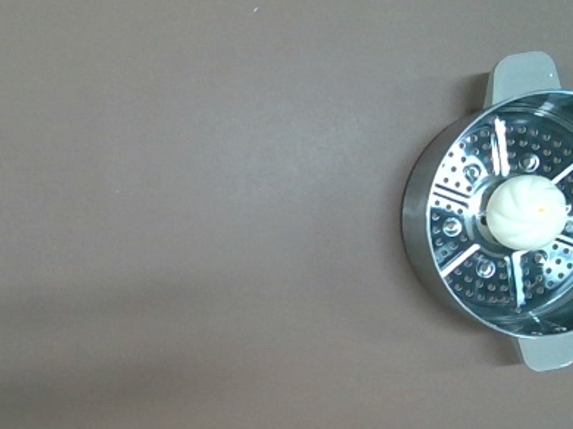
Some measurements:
Please check if the round knob at <528, 213>'s width goes beyond 33 mm.
(A) Yes (B) No
(A) Yes
Give the depth of the round knob at <528, 213> relative to the camera.
(A) 563 mm (B) 354 mm (C) 897 mm (D) 1428 mm
(A) 563 mm
